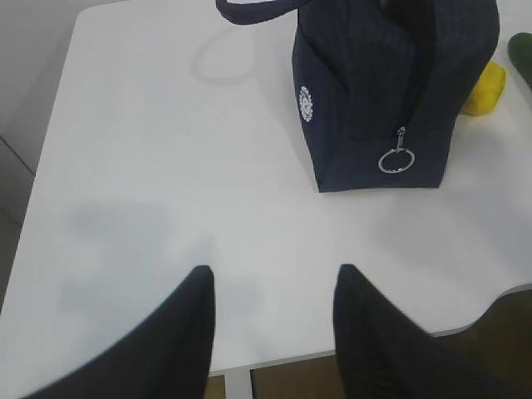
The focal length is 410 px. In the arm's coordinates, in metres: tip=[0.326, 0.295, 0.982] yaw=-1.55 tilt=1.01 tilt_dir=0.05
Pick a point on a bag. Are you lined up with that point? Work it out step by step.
Bag: at (391, 91)
Where the gripper would land, going straight down: below the picture
Gap right in the picture ≈ 0.084 m
Gap up in the picture ≈ 0.196 m
Picture right, in the arm's axes = (cos(yaw), sin(yaw)) = (cos(-1.55), sin(-1.55)) = (0.021, -1.000)
Picture up, in the arm's axes = (-sin(yaw), cos(yaw)) = (1.000, 0.021)
Move = gap right * picture right + gap up * picture up = 0.084 * (0.021, -1.000) + 0.196 * (1.000, 0.021) = (0.198, -0.080) m
New position = tip + move = (0.326, 0.295) + (0.198, -0.080) = (0.524, 0.215) m
Length of the move = sqrt(0.198^2 + (-0.080)^2) = 0.214 m
Lined up (within 0.02 m)? 0.214 >= 0.02, so no
